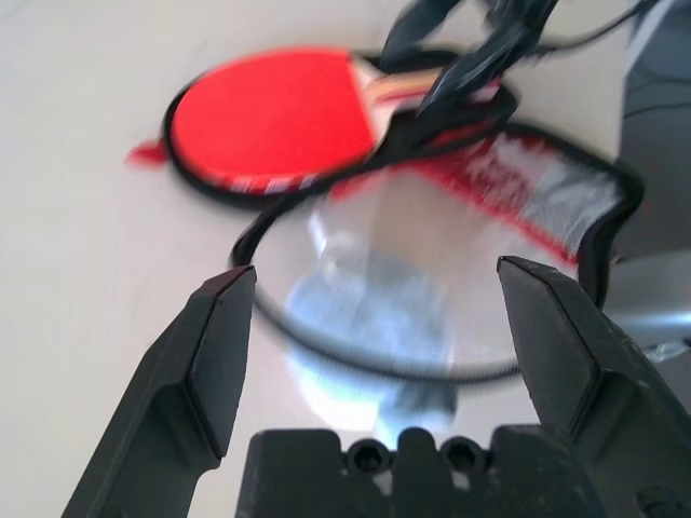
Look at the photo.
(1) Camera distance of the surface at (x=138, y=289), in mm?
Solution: It's 270 millimetres away.
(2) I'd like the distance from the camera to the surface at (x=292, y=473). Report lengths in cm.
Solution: I'd estimate 6 centimetres.
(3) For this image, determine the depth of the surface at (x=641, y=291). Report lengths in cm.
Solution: I'd say 45 centimetres.
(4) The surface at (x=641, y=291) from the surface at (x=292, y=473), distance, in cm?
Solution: Approximately 51 centimetres.
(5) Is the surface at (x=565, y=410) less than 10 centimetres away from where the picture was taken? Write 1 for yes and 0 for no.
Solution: 1
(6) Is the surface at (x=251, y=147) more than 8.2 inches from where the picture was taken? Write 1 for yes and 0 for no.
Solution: 1
